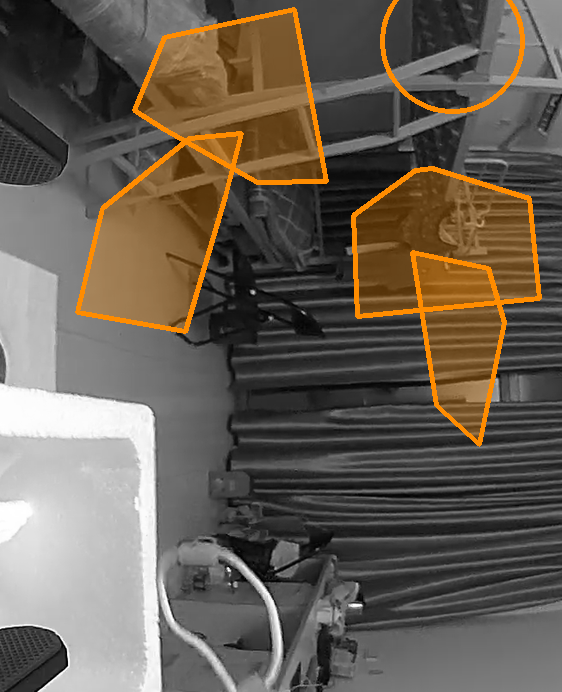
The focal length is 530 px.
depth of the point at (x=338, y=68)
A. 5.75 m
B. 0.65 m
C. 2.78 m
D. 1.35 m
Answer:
C.
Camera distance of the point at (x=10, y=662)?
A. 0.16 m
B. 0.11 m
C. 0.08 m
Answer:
C.
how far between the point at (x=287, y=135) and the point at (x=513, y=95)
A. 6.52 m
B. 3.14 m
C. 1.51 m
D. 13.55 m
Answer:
C.
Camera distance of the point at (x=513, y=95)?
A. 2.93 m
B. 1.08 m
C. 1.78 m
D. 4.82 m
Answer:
A.
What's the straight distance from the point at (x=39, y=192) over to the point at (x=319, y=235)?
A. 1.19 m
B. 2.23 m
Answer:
B.
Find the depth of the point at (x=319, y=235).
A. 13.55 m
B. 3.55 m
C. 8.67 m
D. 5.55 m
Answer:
B.
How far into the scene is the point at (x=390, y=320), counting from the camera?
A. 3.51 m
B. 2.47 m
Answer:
A.
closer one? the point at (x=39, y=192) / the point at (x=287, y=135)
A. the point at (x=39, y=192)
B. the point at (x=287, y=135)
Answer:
A.
